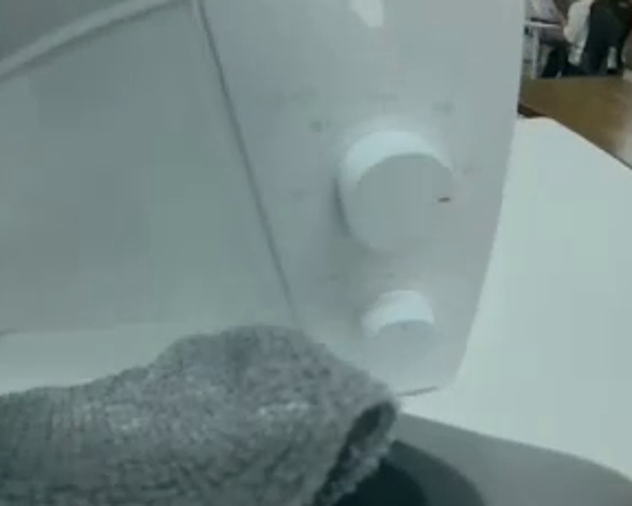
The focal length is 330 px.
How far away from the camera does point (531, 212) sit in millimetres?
338

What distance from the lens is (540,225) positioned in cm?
31.7

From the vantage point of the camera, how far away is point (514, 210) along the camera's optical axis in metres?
0.345

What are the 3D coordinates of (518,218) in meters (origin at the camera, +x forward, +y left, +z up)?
(0.333, -0.221, 0.035)

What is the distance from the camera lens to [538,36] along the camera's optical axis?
2364mm

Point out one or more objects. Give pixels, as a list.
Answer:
- cloth [115, 476]
- microwave [135, 159]

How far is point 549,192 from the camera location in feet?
1.192

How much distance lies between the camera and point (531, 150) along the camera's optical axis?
45.7cm

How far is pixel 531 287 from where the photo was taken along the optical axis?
0.839ft

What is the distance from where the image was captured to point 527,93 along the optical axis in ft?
2.556
